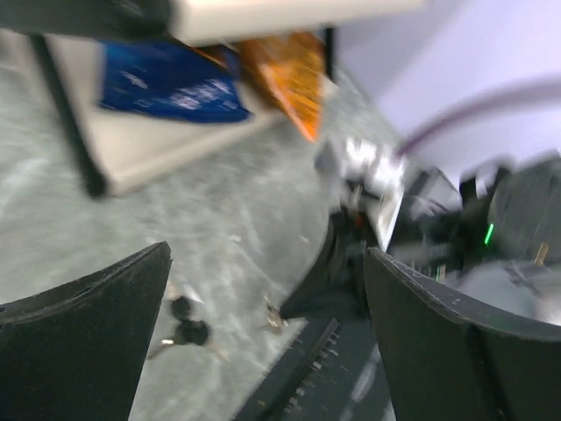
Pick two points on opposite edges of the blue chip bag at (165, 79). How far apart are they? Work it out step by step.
Real size ≈ 14.1 cm
Opposite edges: (104, 71), (235, 89)
Size in the image = √((235 - 104)² + (89 - 71)²) = 132 px
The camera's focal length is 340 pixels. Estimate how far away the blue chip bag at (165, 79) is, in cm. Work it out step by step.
Distance from the camera = focal length × real size / size in the image = 340 × 14.1 / 132 = 36.3 cm
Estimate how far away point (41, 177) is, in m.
0.320
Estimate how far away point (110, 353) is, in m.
0.098
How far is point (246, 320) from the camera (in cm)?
37.7
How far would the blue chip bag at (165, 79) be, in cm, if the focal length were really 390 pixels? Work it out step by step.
Distance from the camera = focal length × real size / size in the image = 390 × 14.1 / 132 = 41.7 cm
